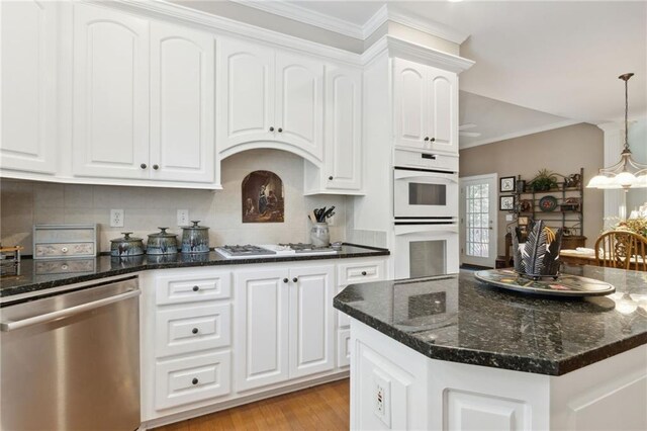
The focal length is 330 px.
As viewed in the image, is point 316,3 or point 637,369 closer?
point 637,369

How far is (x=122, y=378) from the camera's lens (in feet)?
5.34

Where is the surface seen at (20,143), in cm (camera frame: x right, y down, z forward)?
(-146, -35, 159)

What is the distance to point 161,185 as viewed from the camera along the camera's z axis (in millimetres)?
2023

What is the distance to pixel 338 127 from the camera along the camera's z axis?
256 cm

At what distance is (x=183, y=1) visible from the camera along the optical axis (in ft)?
7.14

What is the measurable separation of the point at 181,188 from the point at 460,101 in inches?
145

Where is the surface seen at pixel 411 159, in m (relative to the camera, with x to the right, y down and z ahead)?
(0.66, -0.42, 2.46)

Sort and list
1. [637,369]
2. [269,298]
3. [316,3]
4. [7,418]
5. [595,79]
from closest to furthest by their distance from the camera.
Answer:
[637,369]
[7,418]
[269,298]
[316,3]
[595,79]

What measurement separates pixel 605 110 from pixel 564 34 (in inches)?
97.8

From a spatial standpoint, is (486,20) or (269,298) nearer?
(269,298)

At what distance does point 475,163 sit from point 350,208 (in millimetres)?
5110

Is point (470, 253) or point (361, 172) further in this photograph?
point (470, 253)

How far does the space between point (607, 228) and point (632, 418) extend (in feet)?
16.7

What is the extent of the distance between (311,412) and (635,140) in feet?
19.3

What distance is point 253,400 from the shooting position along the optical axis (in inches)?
81.4

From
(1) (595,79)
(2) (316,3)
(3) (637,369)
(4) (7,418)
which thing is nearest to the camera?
(3) (637,369)

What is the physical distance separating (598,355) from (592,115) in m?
5.39

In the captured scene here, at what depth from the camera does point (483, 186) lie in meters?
6.67

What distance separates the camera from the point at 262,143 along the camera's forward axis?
2.29m

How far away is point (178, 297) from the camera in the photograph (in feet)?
5.89

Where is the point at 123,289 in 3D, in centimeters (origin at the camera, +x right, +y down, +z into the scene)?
(-98, 37, 162)

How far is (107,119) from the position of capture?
73.7 inches
